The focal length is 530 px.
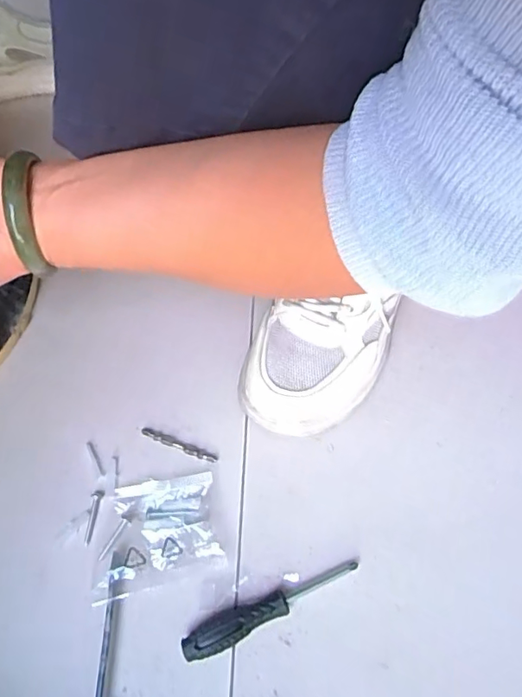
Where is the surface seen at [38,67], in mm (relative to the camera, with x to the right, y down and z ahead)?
(-226, -286, 539)

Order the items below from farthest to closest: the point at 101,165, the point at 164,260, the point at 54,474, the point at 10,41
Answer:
the point at 10,41 > the point at 54,474 > the point at 101,165 > the point at 164,260

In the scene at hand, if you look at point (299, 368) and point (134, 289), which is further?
point (134, 289)

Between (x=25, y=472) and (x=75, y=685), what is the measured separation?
0.490ft

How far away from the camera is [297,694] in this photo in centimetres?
34.3

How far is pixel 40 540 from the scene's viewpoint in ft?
1.251

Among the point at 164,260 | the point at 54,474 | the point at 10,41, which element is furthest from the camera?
the point at 10,41

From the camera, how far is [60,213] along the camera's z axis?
27.3 cm

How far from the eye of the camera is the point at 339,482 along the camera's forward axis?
0.405 metres

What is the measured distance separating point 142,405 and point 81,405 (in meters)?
0.049

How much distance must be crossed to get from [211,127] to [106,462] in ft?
0.858

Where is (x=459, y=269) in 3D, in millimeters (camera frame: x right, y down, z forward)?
(67, -27, 180)

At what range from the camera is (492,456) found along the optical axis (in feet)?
1.373

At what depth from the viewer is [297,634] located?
1.175 feet

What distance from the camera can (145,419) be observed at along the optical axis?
420mm

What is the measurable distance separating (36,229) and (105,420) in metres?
0.185

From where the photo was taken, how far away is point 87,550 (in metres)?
0.377

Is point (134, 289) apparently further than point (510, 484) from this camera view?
Yes

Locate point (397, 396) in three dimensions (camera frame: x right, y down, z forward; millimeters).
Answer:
(112, 39, 435)

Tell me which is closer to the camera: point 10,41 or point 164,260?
point 164,260

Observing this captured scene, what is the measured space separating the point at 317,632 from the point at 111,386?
0.787 ft

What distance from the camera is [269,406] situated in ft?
1.280

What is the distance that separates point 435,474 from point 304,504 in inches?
4.13
